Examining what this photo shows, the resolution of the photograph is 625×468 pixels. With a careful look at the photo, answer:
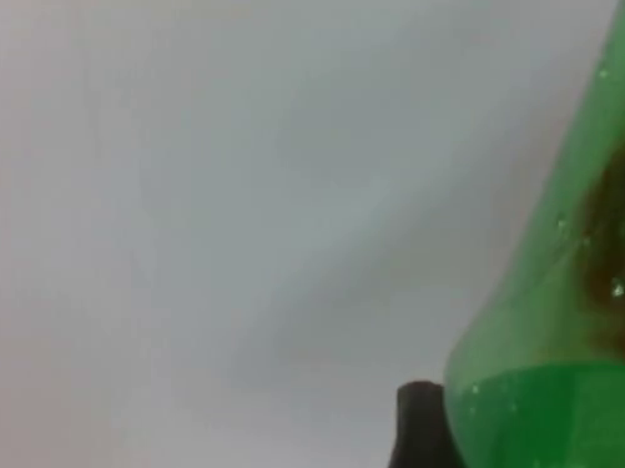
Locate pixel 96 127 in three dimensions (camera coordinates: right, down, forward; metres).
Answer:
(-0.069, -0.034, 0.245)

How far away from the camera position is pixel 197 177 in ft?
0.80

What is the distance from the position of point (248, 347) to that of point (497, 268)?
3.32 inches

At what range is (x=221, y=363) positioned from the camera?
24.1cm

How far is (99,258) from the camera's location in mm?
243

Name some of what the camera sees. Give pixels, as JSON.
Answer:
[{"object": "green bottle", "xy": [606, 283]}]

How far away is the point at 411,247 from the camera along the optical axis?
0.25 meters

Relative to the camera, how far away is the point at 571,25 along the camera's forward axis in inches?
9.86

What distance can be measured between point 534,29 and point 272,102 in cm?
9.0

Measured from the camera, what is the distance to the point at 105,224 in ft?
0.80

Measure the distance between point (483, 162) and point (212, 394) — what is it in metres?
0.12

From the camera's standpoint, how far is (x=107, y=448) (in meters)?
0.24

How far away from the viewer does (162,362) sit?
241 mm

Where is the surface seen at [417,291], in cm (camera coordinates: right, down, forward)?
(3.4, 1.9, 24.5)
